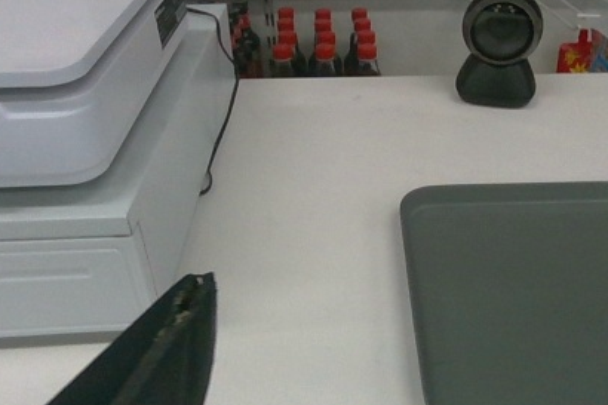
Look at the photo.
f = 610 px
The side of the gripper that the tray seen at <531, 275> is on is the right.
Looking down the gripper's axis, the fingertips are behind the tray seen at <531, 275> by 0.271 m.
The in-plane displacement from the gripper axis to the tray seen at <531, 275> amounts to 0.112 m to the right and 0.240 m down.
